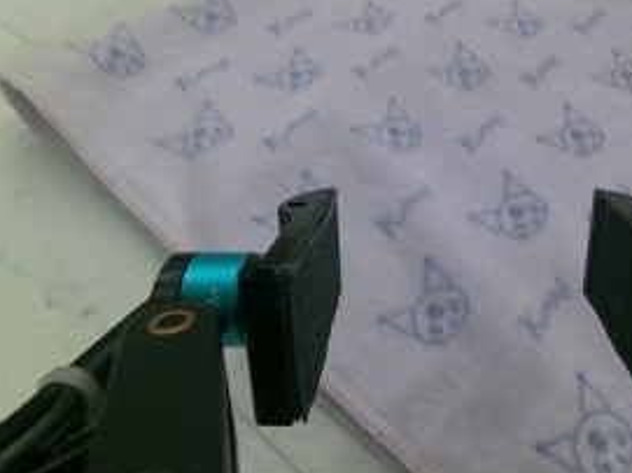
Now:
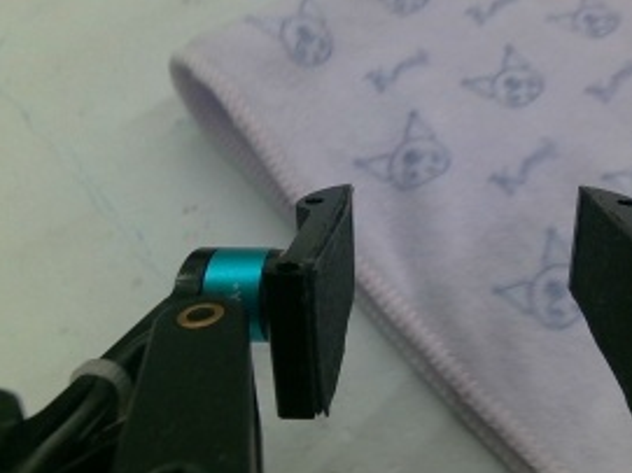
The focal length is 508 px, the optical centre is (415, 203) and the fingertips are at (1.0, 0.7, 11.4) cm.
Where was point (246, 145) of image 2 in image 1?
[60, 136]
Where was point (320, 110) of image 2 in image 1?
[127, 107]
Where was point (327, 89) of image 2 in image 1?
[136, 92]
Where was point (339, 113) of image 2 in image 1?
[144, 108]
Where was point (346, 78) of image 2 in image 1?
[155, 83]
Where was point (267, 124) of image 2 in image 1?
[73, 118]
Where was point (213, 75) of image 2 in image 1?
[28, 85]
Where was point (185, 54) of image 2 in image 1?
[5, 71]
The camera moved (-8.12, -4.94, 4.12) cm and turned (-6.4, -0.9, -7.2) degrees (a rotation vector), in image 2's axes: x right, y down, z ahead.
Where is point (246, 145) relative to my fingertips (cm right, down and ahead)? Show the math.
Same point in image 1: (60, 136)
Lens distortion: small
Without the rotation = (60, 136) rotated by (6.4, 0.9, 7.2) degrees = (78, 34)
Shift in x = 78 − 246 = -168 px
Pixels from centre = 78 − 415 = -337 px
Depth = (focal length × move right − pixels from centre × move ahead) ÷ shift = (508 × (-8.12) − (-337) × 4.12) ÷ (-168) = (-4124.96 − (-1388.44)) ÷ (-168) = -2736.52 ÷ (-168) = 16.3 cm
Right of the camera = (x − centre x) × depth ÷ focal length = (246 − 415) × 16.3 ÷ 508 = -5.4 cm
Down from the camera = (y − centre y) × depth ÷ focal length = (145 − 203) × 16.3 ÷ 508 = -1.9 cm
Offset = (right, down, depth) − fingertips = (-5.4, -1.9, 16.3) − (1.0, 0.7, 11.4) = (-6.4, -2.6, 4.9) cm
Between the fingers? no
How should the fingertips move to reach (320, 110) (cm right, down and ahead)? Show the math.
Same point in image 1: (127, 107)
Lens distortion: small
Without the rotation = (127, 107) rotated by (6.4, 0.9, 7.2) degrees = (147, 12)
Shift in x = 147 − 320 = -173 px
Pixels from centre = 147 − 415 = -268 px
Depth = (focal length × move right − pixels from centre × move ahead) ÷ shift = (508 × (-8.12) − (-268) × 4.12) ÷ (-173) = (-4124.96 − (-1104.16)) ÷ (-173) = -3020.8 ÷ (-173) = 17.5 cm
Right of the camera = (x − centre x) × depth ÷ focal length = (320 − 415) × 17.5 ÷ 508 = -3.3 cm
Down from the camera = (y − centre y) × depth ÷ focal length = (110 − 203) × 17.5 ÷ 508 = -3.2 cm
Offset = (right, down, depth) − fingertips = (-3.3, -3.2, 17.5) − (1.0, 0.7, 11.4) = (-4.3, -3.9, 6.1) cm
Between the fingers? no
